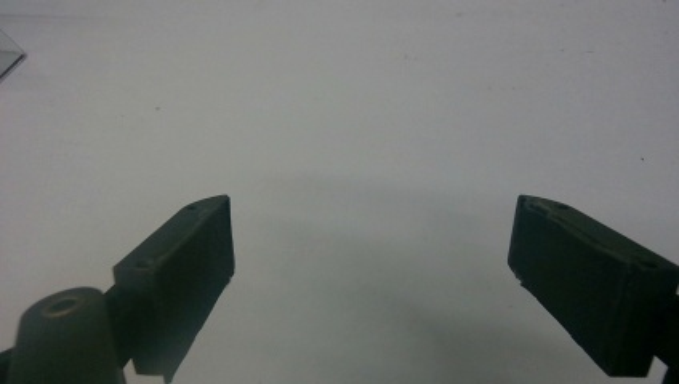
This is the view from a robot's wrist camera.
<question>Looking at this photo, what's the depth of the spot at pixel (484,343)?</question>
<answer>12.7 cm</answer>
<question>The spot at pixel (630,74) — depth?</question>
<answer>18.2 cm</answer>
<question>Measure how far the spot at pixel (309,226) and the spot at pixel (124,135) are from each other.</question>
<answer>13.7 cm</answer>
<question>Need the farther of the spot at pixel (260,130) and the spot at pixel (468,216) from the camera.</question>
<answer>The spot at pixel (260,130)</answer>
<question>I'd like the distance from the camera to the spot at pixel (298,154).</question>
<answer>18.4 cm</answer>
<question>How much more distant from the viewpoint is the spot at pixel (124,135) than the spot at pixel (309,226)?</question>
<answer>5.0 cm</answer>
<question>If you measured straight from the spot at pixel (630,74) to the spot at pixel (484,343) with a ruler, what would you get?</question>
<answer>16.4 cm</answer>
